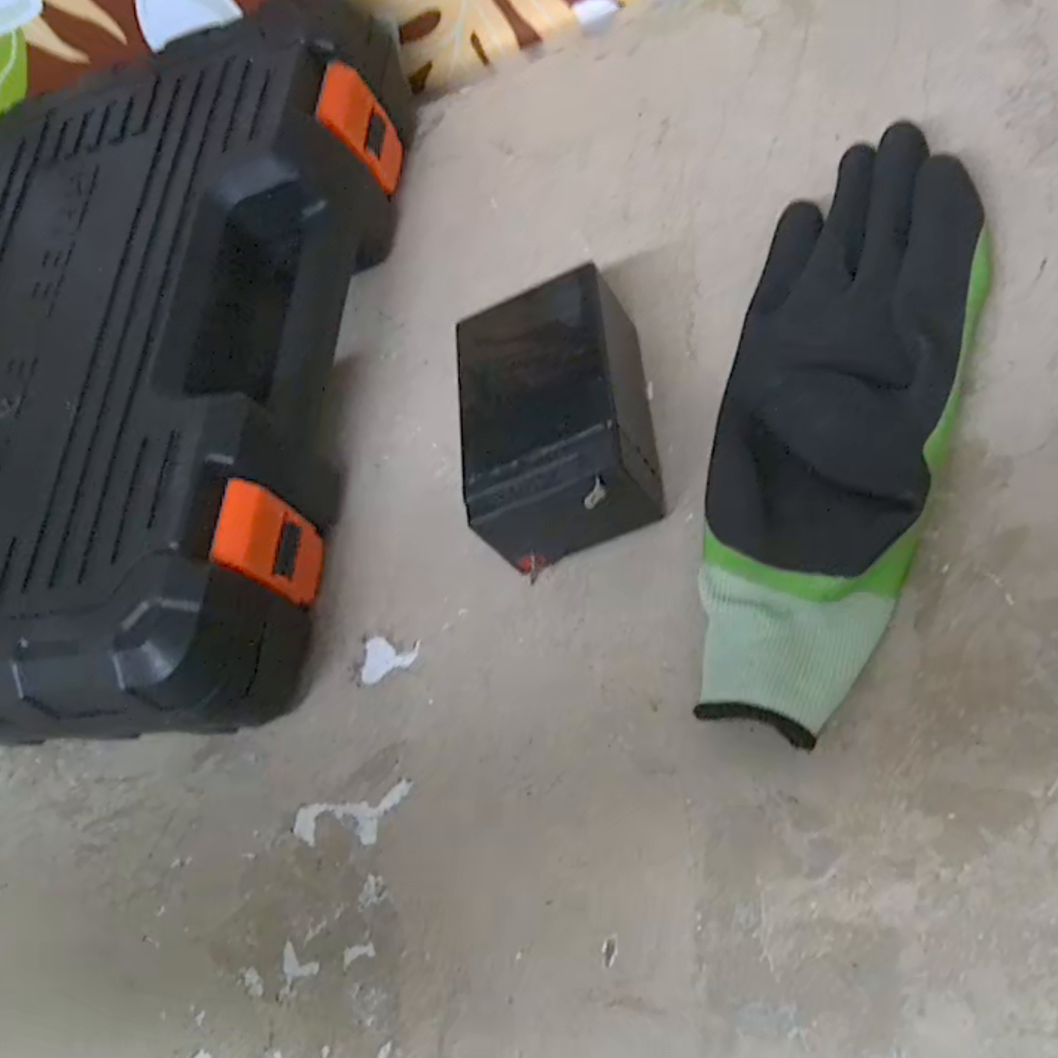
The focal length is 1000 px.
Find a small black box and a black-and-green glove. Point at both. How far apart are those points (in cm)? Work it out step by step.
Small black box: pixel (549, 357), depth ≈ 41.1 cm
Black-and-green glove: pixel (877, 277), depth ≈ 39.5 cm
Gap across the image ≈ 13.3 cm
Depth gap = 41.1 - 39.5 = 1.6 cm
Straight-line distance = √(gap across the image² + depth gap²) = √(13.3² + 1.6²) = 13.4 cm
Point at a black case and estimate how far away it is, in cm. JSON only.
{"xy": [171, 215], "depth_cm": 49.5}
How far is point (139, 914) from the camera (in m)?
0.456
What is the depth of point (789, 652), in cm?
35.8
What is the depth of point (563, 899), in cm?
38.1
